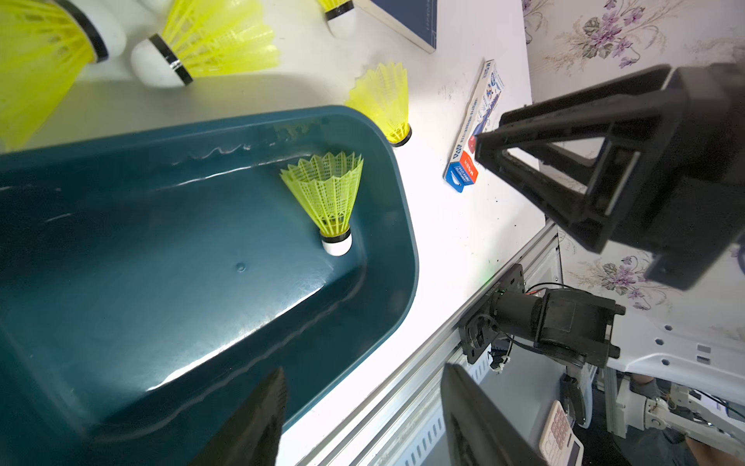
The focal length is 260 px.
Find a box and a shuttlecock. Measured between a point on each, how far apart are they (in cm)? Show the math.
Box: at (461, 173), depth ≈ 35.4 cm
Shuttlecock: at (215, 39), depth ≈ 15.2 cm
Gap in the image plane ≈ 21.8 cm
Depth gap = 35.4 − 15.2 = 20.2 cm
Total distance = √(gap in the image plane² + depth gap²) = √(21.8² + 20.2²) = 29.7 cm
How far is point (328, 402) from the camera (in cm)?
24.9
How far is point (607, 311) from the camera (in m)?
0.332
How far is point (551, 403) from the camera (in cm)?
61.2
